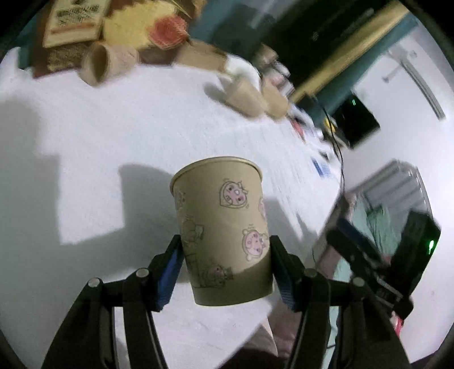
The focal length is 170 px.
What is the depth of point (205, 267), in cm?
8.8
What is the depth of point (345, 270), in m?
0.779
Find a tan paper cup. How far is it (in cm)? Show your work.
Location: (218, 195)
Opposite edges: (181, 236), (267, 225)
Apparent size = sqrt((267 - 181)**2 + (236 - 225)**2) = 87 px
Physical size ~ 5.3 cm
Distance from the camera = focal length * physical size / apparent size = 170 * 5.3 / 87 = 10.4 cm
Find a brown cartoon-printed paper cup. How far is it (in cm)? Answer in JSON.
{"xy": [109, 68], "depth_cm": 16.4}
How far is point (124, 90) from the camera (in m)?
0.212
